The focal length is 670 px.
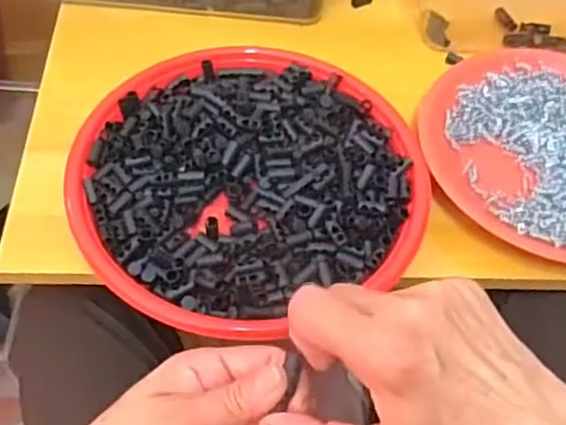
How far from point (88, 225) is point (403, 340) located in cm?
23.2

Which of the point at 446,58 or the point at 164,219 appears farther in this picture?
the point at 446,58

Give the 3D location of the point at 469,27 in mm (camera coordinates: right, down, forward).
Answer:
(161, -160, 584)

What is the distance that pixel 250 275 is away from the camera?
41.7 cm

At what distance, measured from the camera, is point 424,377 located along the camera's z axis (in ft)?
0.906

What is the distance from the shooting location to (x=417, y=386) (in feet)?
0.904

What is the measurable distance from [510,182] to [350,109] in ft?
0.415

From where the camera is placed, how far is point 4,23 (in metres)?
1.001

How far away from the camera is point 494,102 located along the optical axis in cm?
52.2

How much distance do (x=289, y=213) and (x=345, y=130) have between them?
3.11 inches

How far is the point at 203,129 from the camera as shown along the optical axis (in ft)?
1.529

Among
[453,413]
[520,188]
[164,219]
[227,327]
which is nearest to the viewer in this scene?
[453,413]

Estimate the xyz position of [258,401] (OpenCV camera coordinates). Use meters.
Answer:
(-0.011, 0.085, 0.304)

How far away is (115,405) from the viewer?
0.312 meters

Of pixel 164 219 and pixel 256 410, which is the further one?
pixel 164 219

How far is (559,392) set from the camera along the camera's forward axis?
294 mm

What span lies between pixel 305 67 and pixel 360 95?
0.047m

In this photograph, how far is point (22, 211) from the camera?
0.457m

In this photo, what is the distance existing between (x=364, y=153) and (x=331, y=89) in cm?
6.7

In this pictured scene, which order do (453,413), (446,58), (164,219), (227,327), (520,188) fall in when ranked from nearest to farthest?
1. (453,413)
2. (227,327)
3. (164,219)
4. (520,188)
5. (446,58)

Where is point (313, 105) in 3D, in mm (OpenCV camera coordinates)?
(22, -78, 489)

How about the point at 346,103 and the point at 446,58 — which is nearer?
the point at 346,103

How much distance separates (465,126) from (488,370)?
27.0 centimetres
